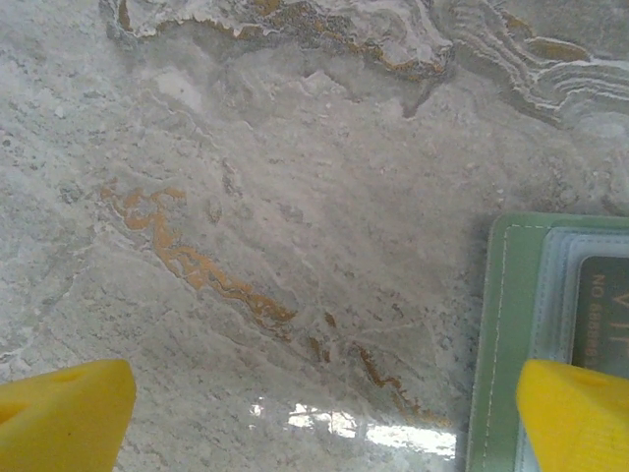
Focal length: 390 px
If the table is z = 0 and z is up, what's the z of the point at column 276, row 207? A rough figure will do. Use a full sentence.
Measured up from the table, the point at column 276, row 207 is at 0 centimeters.

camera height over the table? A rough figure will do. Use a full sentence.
The camera is 11 centimeters above the table.

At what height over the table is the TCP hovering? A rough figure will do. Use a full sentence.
The fingertips are 2 centimeters off the table.

